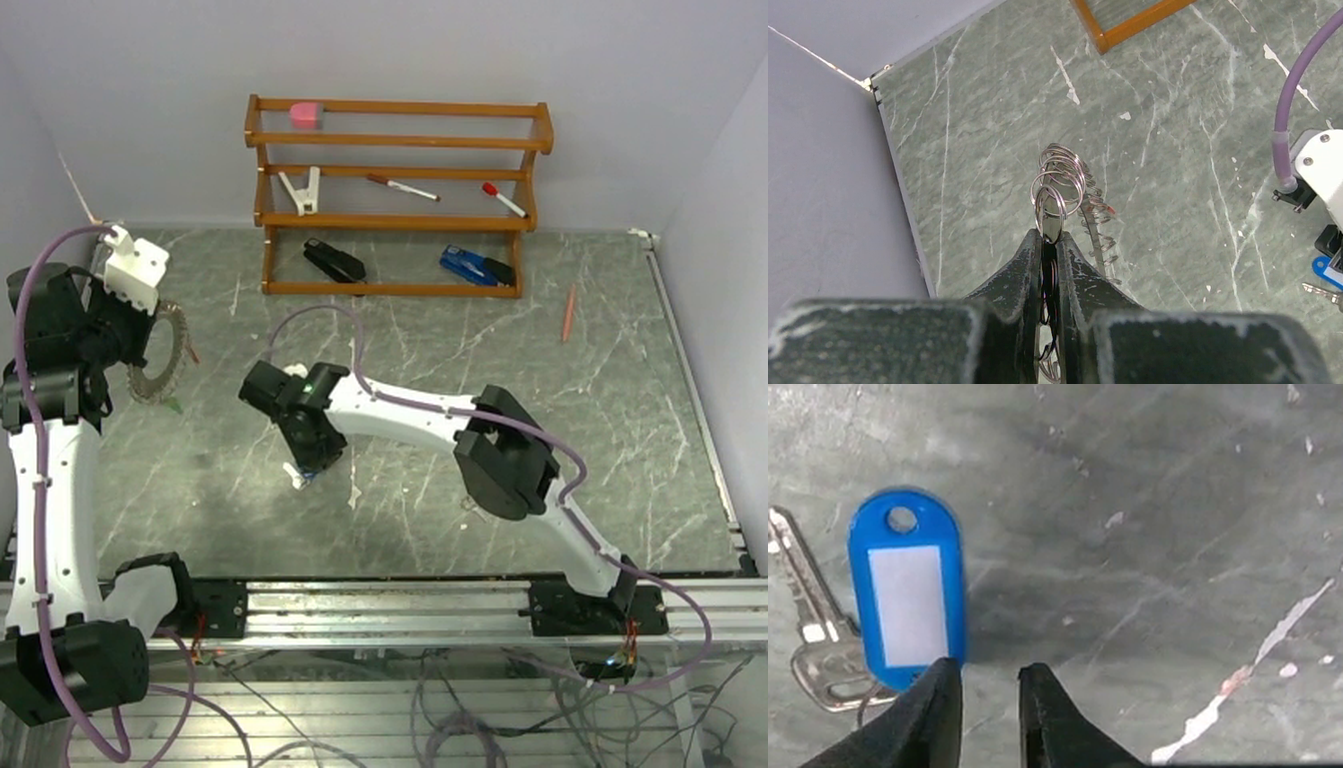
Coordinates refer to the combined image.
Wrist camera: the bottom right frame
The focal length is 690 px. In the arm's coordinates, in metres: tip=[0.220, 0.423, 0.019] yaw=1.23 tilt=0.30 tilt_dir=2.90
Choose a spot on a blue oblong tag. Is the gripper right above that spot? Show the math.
Blue oblong tag: at (909, 594)
Where the gripper would land: (1004, 645)
Error right in the image ≈ -0.020 m
Error up in the image ≈ 0.015 m
Image right, in the arm's axes = (cos(yaw), sin(yaw)) = (cos(1.23), sin(1.23)) = (0.334, 0.942)
Image up, in the arm's axes = (-sin(yaw), cos(yaw)) = (-0.942, 0.334)
Move = error right × image right + error up × image up = -0.020 × (0.334, 0.942) + 0.015 × (-0.942, 0.334) = (-0.021, -0.014) m
Goal = tip + move = (0.220, 0.423) + (-0.021, -0.014) = (0.199, 0.409) m
Length of the move = √((-0.021)² + (-0.014)²) = 0.025 m
Lined up (within 0.02 m)? 0.025 ≥ 0.02, so no
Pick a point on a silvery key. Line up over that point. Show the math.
Silvery key: at (805, 618)
Where the gripper would land: (1004, 645)
Error right in the image ≈ -0.044 m
Error up in the image ≈ 0.007 m
Image right, in the arm's axes = (cos(yaw), sin(yaw)) = (cos(1.23), sin(1.23)) = (0.334, 0.942)
Image up, in the arm's axes = (-sin(yaw), cos(yaw)) = (-0.942, 0.334)
Move = error right × image right + error up × image up = -0.044 × (0.334, 0.942) + 0.007 × (-0.942, 0.334) = (-0.021, -0.039) m
Goal = tip + move = (0.220, 0.423) + (-0.021, -0.039) = (0.199, 0.384) m
Length of the move = √((-0.021)² + (-0.039)²) = 0.044 m
Already lined up (within 0.02 m)? 0.044 ≥ 0.02, so no
